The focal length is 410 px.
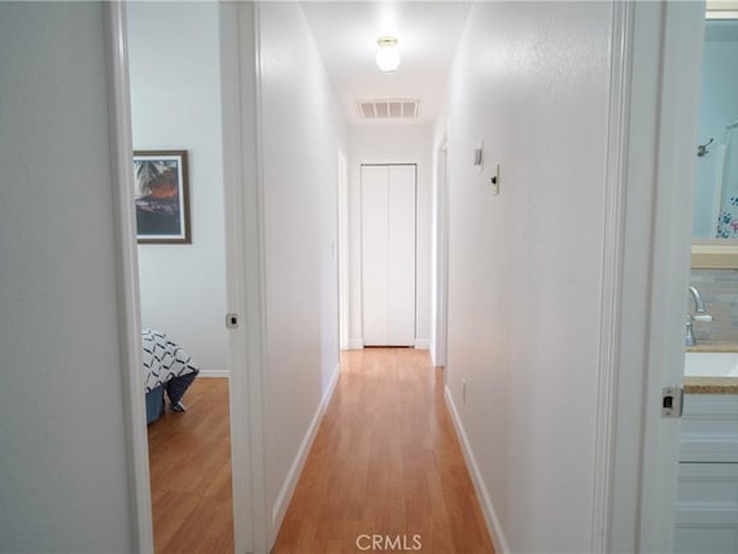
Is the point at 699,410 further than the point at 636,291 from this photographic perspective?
Yes

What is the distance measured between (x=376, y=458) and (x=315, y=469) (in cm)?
37

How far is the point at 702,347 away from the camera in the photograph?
1.42 meters

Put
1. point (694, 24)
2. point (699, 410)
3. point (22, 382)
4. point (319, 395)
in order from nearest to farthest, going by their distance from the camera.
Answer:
1. point (22, 382)
2. point (694, 24)
3. point (699, 410)
4. point (319, 395)

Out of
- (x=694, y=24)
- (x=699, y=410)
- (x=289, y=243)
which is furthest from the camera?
(x=289, y=243)

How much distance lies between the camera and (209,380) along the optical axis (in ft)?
12.6

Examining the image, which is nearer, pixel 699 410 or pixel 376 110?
pixel 699 410

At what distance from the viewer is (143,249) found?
3762 mm

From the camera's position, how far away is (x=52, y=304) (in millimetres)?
607

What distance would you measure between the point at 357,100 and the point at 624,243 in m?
3.48

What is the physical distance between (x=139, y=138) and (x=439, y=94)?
2713mm

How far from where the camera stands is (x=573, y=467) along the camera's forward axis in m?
0.96

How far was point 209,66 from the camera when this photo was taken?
2941 mm

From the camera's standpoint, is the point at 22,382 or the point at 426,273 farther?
the point at 426,273

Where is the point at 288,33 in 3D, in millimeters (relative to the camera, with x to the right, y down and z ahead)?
(-396, -1206, 2016)

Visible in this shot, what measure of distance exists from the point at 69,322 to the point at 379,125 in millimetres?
4377

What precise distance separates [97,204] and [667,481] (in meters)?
1.17

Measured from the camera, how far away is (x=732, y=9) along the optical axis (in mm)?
1468

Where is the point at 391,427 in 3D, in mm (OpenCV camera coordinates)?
(156, 1055, 2836)

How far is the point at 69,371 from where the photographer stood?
0.64 metres

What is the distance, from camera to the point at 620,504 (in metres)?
0.80

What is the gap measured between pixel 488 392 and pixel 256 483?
1060 mm

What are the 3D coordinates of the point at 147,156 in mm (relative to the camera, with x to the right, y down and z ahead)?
(-1987, -1082, 3694)
